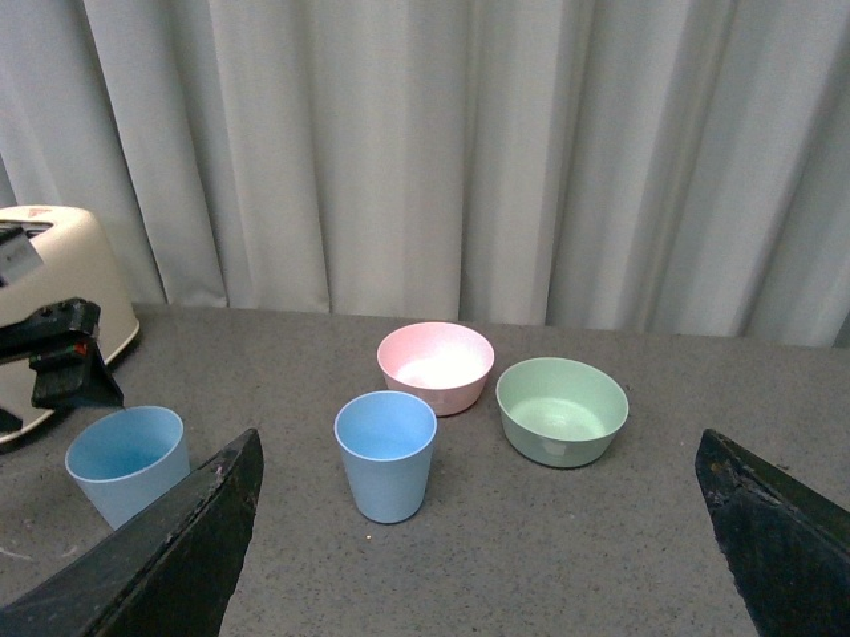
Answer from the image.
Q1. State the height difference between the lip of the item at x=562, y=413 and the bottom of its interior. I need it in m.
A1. 0.046

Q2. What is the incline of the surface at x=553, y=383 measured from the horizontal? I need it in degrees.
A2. 70

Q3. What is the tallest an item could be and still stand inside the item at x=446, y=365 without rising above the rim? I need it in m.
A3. 0.044

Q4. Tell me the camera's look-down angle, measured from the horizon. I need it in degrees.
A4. 30

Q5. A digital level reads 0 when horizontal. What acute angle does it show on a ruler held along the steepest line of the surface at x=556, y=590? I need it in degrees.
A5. 0

